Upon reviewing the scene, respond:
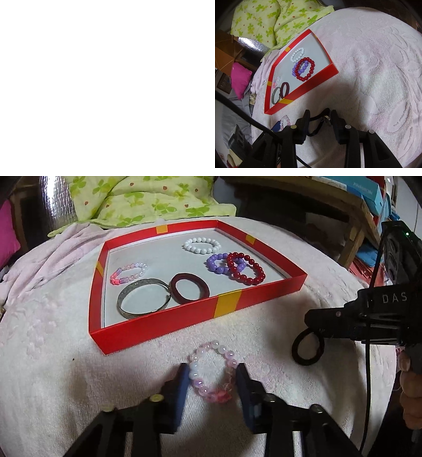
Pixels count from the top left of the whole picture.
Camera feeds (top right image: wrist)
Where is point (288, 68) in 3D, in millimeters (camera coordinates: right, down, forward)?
(-108, -78, 256)

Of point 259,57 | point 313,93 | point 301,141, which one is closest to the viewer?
point 301,141

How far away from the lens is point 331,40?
19.6 centimetres

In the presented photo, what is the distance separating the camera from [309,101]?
16.1 cm

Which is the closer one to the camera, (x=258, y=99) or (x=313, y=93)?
(x=313, y=93)

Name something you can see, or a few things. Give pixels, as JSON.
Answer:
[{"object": "black hair tie", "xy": [318, 123]}, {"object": "magenta cushion", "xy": [240, 80]}]

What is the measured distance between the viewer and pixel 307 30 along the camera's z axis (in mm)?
259

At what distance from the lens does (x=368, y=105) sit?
0.098 metres

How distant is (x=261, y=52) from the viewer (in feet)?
2.453

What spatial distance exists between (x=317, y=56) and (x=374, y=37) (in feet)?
0.520

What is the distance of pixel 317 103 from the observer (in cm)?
14.9

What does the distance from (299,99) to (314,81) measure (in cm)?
6.2

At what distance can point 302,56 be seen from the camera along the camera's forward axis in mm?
235

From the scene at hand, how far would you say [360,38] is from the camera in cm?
14.5

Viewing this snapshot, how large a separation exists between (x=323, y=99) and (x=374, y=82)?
9.3cm

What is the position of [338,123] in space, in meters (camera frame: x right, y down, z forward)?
(0.022, 0.037, 0.084)

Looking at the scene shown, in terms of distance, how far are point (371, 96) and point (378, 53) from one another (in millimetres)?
93
